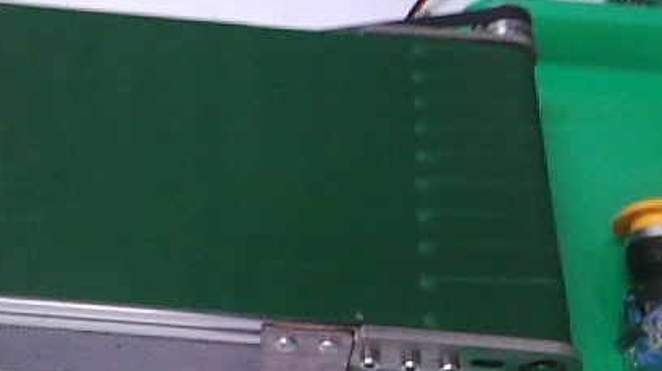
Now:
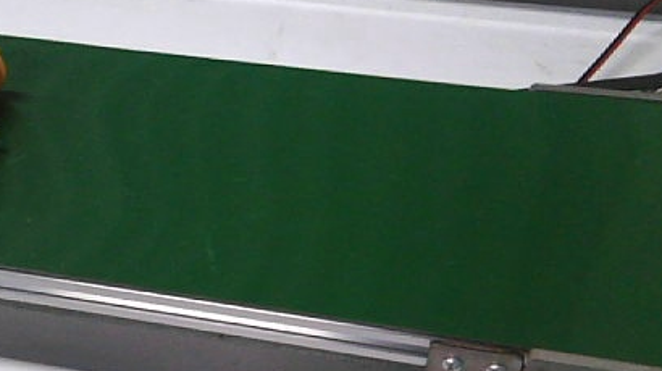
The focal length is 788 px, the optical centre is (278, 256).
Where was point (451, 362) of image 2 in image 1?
[284, 342]
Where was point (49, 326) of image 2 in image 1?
out of view
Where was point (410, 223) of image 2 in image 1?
[239, 192]
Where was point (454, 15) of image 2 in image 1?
out of view
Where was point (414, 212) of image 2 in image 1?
[242, 179]
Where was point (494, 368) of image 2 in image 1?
[327, 345]
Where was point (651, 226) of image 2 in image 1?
[478, 181]
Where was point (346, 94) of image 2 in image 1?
[166, 42]
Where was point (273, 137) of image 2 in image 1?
[87, 98]
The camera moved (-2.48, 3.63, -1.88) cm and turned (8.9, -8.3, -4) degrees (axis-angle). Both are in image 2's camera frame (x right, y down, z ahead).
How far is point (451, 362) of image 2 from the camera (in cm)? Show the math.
In image 1: (284, 342)
Lens distortion: small
Corrected for the turn = (284, 342) rotated by (-8.9, 8.3, 4) degrees = (390, 475)
Shift in y = 475 - 362 = 113 px
Pixels from centre = 475 - 256 = 219 px
Depth = (focal length * move down - pixels from centre * move ahead) / shift = (788 * 3.63 - 219 * (-1.88)) / 113 = (2860.44 - (-411.72)) / 113 = 3272.16 / 113 = 29.0 cm
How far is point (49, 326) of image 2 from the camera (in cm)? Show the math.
In image 1: out of view, so can't triangulate
Depth by eye: about 35.9 cm
